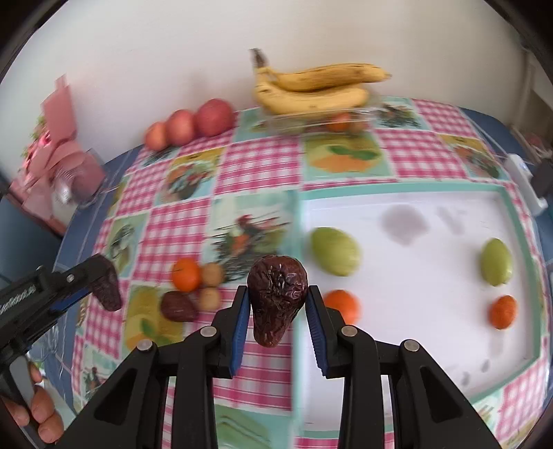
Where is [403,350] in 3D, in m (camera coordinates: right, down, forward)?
(0.048, 0.043, 0.061)

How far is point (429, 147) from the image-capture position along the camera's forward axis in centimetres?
23.6

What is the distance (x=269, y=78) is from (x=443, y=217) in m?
0.30

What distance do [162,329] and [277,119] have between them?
1.017 ft

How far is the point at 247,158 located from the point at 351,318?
0.26m

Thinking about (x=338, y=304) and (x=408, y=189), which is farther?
(x=408, y=189)

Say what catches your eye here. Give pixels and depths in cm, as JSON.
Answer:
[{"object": "white tray", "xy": [408, 193], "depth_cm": 19.8}, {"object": "dark wrinkled fruit", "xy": [277, 297], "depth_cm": 10.6}]

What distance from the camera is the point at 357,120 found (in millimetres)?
246

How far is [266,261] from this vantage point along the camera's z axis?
4.45 inches

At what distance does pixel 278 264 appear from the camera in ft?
0.36

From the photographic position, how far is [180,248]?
0.26 metres

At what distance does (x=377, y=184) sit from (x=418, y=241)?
0.07 metres

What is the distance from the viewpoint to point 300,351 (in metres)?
0.15

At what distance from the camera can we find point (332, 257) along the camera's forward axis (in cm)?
16.9

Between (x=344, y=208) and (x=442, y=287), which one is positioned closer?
(x=442, y=287)

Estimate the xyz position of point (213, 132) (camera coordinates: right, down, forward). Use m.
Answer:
(-0.118, -0.197, 0.354)

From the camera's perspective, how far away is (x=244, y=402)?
155 mm

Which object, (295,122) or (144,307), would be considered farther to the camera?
(295,122)
